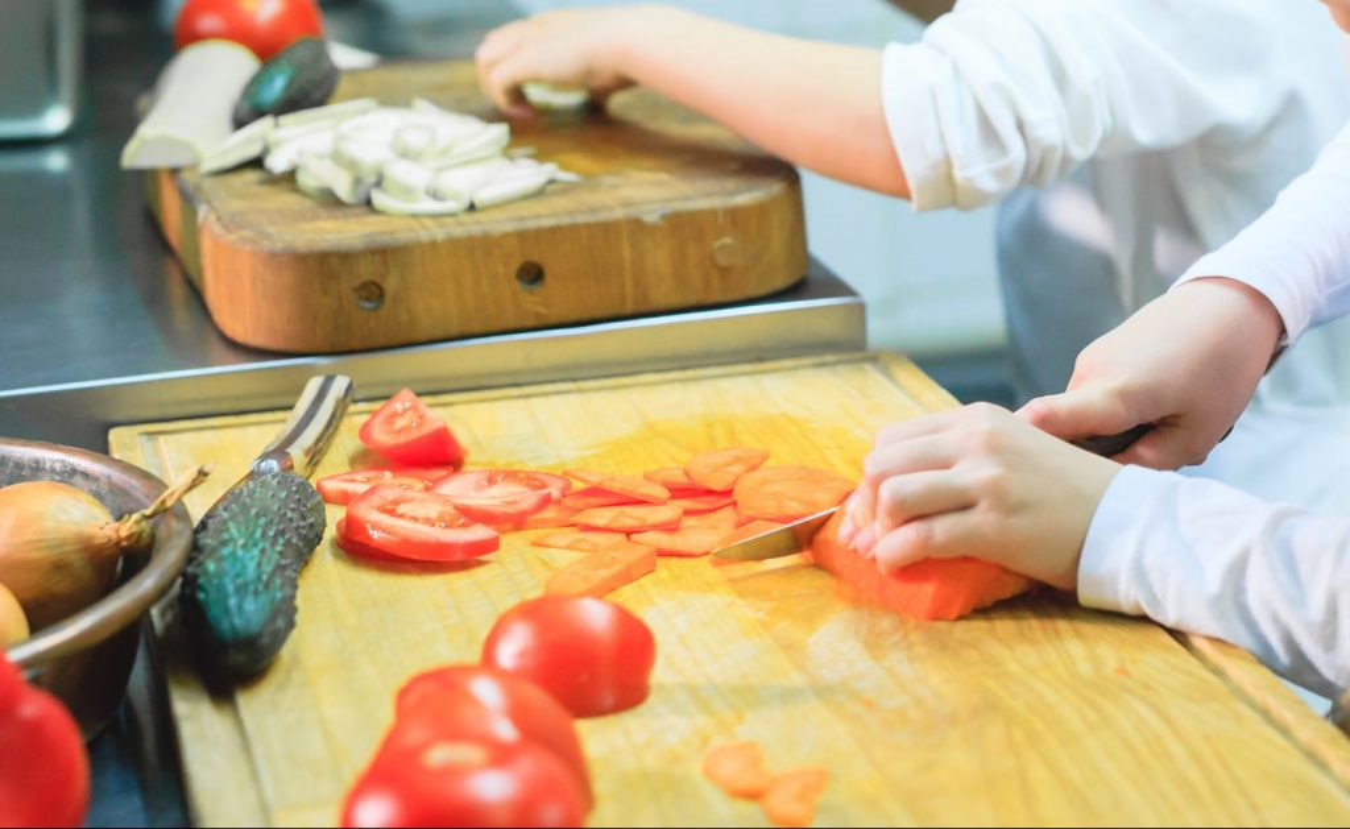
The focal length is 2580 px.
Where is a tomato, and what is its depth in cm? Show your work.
Position in the image: (487, 714)
Opposite edges: (400, 693), (575, 733)
Apparent size = √((575 − 400)² + (733 − 693)²) = 180 px
Real size ≈ 6.6 cm
Depth = focal length × real size / apparent size = 2580 × 6.6 / 180 = 94.6 cm
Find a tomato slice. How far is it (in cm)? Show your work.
Position in the image: (415, 526)
Opposite edges: (347, 510), (500, 543)
Apparent size = √((500 − 347)² + (543 − 510)²) = 157 px
Real size ≈ 6.9 cm
Depth = focal length × real size / apparent size = 2580 × 6.9 / 157 = 113.4 cm
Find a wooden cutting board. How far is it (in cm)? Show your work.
Position in the image: (500, 256)
Opposite edges: (181, 256), (796, 202)
Apparent size = √((796 − 181)² + (256 − 202)²) = 617 px
Real size ≈ 33.0 cm
Depth = focal length × real size / apparent size = 2580 × 33.0 / 617 = 138.0 cm
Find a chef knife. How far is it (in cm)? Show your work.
Position in the image: (810, 523)
Opposite edges: (713, 552), (1150, 427)
Apparent size = √((1150 − 713)² + (552 − 427)²) = 455 px
Real size ≈ 20.1 cm
Depth = focal length × real size / apparent size = 2580 × 20.1 / 455 = 114.0 cm
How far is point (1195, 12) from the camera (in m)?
1.43
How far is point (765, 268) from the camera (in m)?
1.42
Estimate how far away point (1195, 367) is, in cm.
121.3
